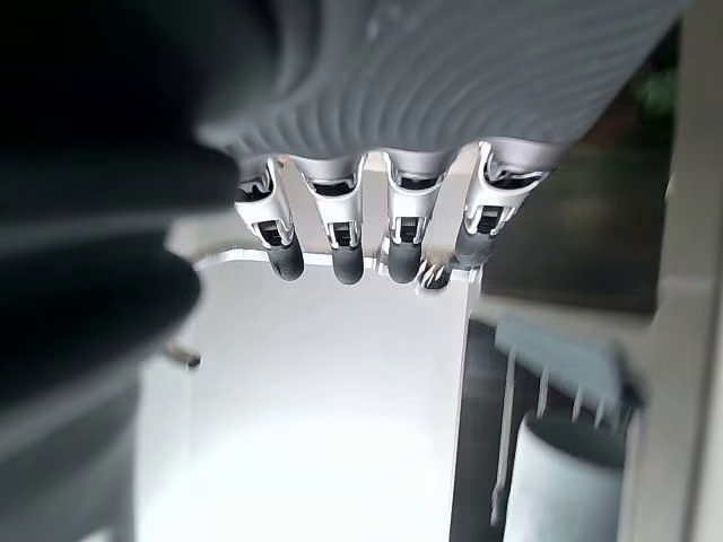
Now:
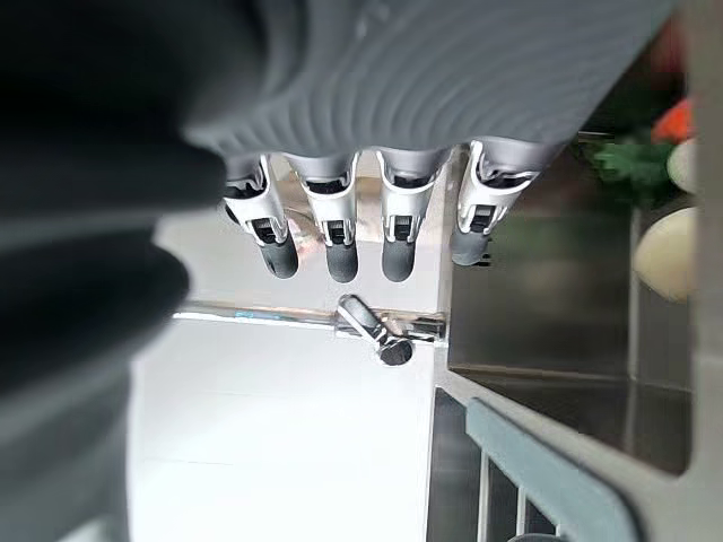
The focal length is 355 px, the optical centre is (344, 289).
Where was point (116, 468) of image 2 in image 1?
on the gripper
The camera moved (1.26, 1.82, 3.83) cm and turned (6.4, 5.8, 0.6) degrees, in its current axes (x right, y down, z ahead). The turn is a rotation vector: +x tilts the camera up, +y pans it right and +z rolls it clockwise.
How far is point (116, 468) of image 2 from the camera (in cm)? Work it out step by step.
Match in image 1: it moves with the camera, so can't triangulate
Depth by eye ≈ 7.0 cm
